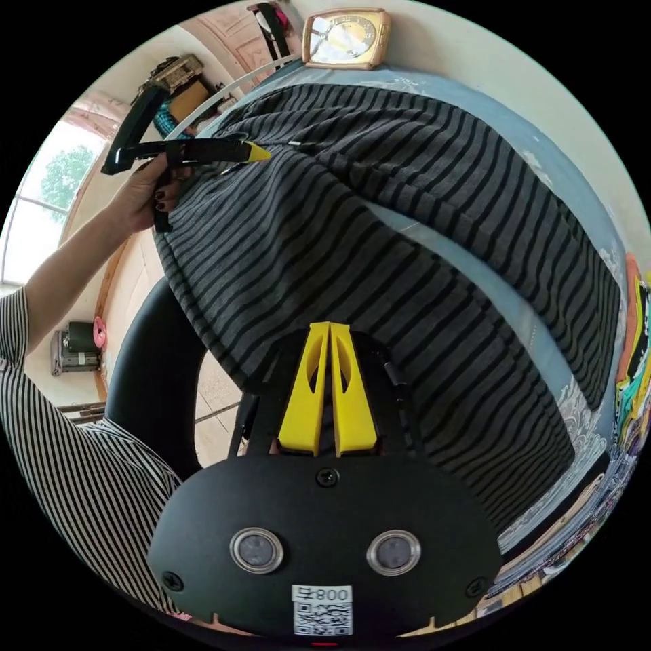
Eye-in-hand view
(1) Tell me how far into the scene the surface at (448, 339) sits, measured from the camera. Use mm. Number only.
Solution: 152
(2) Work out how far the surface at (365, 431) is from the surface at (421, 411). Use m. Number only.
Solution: 0.118
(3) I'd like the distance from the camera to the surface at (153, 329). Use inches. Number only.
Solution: 9.4
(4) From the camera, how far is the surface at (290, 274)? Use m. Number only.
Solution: 0.202
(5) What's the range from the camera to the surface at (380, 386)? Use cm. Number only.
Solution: 8.0
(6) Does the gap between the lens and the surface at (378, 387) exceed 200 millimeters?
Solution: no
